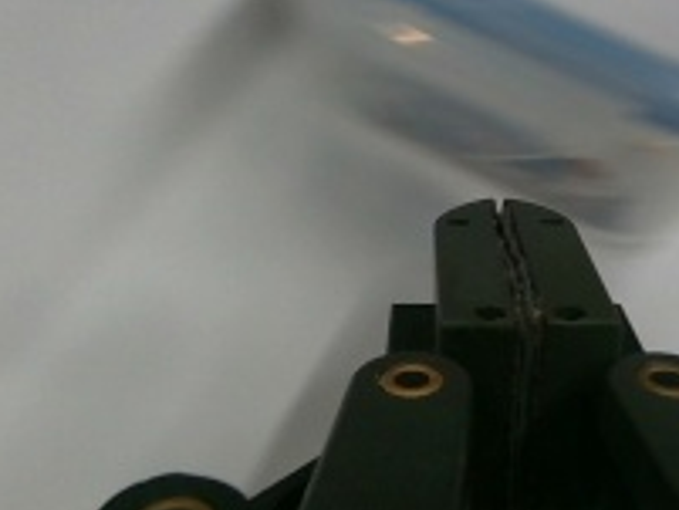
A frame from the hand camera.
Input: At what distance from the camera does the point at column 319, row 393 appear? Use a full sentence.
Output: Relative to the camera, the point at column 319, row 393 sits at a depth of 12.5 cm.
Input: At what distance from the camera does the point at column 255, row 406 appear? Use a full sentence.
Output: Relative to the camera, the point at column 255, row 406 sits at a depth of 12.4 cm.
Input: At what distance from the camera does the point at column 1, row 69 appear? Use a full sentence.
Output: Relative to the camera, the point at column 1, row 69 sits at a depth of 16.0 cm.
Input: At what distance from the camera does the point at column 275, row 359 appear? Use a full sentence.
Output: Relative to the camera, the point at column 275, row 359 sits at a depth of 12.8 cm.
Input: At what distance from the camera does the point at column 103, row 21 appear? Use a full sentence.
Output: Relative to the camera, the point at column 103, row 21 sits at a depth of 16.5 cm.
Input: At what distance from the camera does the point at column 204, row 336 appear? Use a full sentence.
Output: Relative to the camera, the point at column 204, row 336 sits at a depth of 13.0 cm.
